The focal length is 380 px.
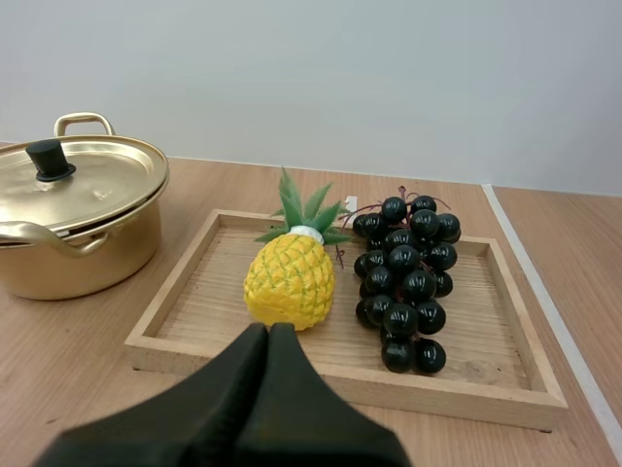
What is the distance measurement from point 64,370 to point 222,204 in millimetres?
218

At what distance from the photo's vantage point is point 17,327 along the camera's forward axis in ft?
0.885

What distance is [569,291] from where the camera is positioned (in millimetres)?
318

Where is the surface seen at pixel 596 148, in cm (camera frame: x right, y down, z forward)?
(32.2, -10.2, 42.8)

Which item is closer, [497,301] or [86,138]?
[497,301]

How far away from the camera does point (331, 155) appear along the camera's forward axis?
47.4cm

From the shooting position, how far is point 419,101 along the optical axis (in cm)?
42.3

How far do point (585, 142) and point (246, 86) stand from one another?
394 mm

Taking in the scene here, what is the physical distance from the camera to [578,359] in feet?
0.862

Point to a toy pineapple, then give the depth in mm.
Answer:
[291, 282], 228 mm

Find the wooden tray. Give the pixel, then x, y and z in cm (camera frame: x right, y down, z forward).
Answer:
(438,393), at (7.1, 9.0, 21.6)

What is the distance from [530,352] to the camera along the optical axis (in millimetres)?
239

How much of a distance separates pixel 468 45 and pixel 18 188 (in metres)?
0.424

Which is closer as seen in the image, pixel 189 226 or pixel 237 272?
pixel 237 272

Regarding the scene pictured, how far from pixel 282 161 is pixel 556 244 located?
32.3 cm

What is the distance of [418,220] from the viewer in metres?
0.277

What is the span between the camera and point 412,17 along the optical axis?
375 millimetres

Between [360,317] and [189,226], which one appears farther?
[189,226]

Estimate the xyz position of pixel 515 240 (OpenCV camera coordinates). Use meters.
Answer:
(0.200, 0.004, 0.375)
